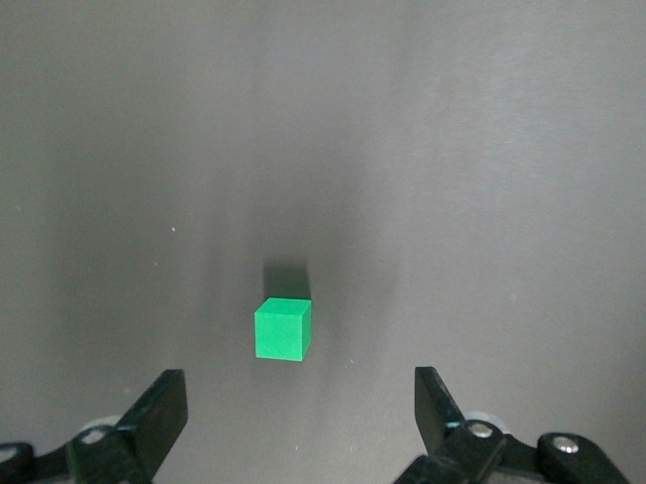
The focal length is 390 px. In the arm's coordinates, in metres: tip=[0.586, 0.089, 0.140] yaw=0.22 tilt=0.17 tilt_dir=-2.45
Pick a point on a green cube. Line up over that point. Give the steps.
Green cube: at (284, 320)
Going straight down, the gripper lands at: (340, 296)
Offset right in the picture ≈ -0.037 m
Offset up in the picture ≈ -0.008 m
Picture right, in the arm's axes = (cos(yaw), sin(yaw)) = (cos(0.22), sin(0.22)) = (0.976, 0.218)
Picture up, in the arm's axes = (-sin(yaw), cos(yaw)) = (-0.218, 0.976)
Move = offset right × picture right + offset up × picture up = -0.037 × (0.976, 0.218) + (-0.008) × (-0.218, 0.976) = (-0.034, -0.016) m
New position = tip + move = (0.586, 0.089) + (-0.034, -0.016) = (0.552, 0.073) m
Distance to move = √((-0.034)² + (-0.016)²) = 0.038 m
Lined up before moving (within 0.02 m)? 0.038 ≥ 0.02, so no
